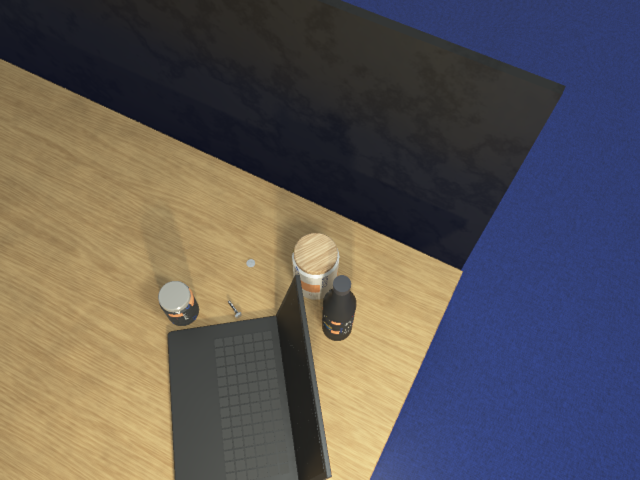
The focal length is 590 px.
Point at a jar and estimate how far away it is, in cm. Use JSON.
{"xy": [315, 264], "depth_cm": 108.3}
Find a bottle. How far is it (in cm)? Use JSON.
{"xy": [339, 310], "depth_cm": 102.3}
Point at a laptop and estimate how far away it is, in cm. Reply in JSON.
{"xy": [248, 399], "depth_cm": 110.1}
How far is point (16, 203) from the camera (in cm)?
129.1
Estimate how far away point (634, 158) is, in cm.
210.4
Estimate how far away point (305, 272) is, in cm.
108.9
